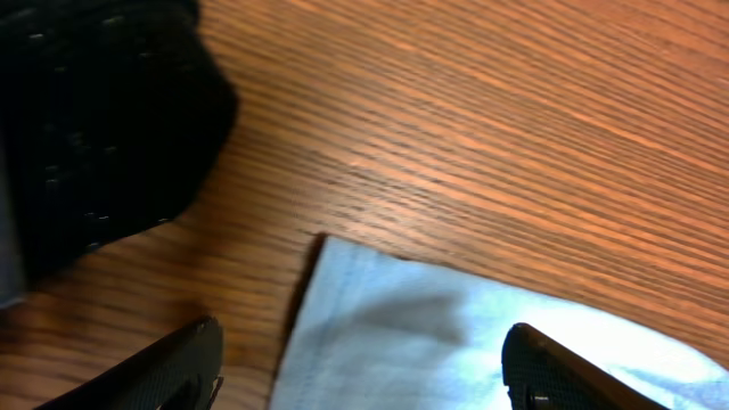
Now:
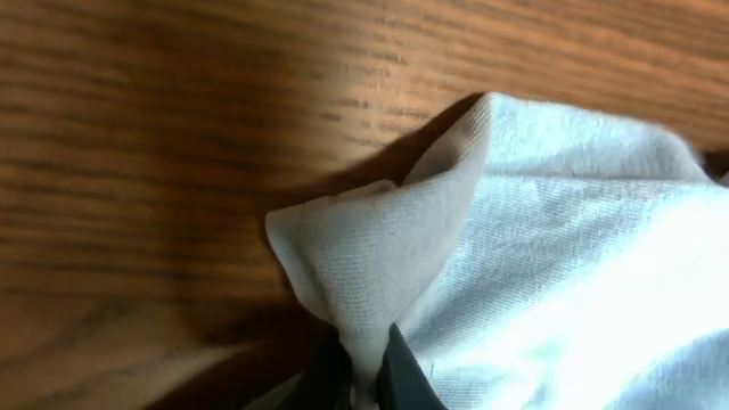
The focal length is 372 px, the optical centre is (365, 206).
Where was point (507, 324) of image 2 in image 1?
out of view
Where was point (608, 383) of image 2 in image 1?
out of view
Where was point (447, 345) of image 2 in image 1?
out of view
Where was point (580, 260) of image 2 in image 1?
out of view
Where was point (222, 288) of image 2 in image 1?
out of view
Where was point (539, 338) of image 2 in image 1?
out of view
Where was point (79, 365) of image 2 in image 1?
out of view
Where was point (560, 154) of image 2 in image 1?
[663, 380]
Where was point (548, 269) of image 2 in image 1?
out of view
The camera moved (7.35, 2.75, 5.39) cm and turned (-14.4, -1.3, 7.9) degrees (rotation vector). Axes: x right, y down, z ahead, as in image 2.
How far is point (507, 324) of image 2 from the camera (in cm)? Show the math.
Same point in image 1: out of view, so can't triangulate
Depth by eye ≈ 9.7 cm
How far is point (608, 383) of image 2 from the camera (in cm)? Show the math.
Same point in image 1: out of view, so can't triangulate
Depth by eye ≈ 11.8 cm
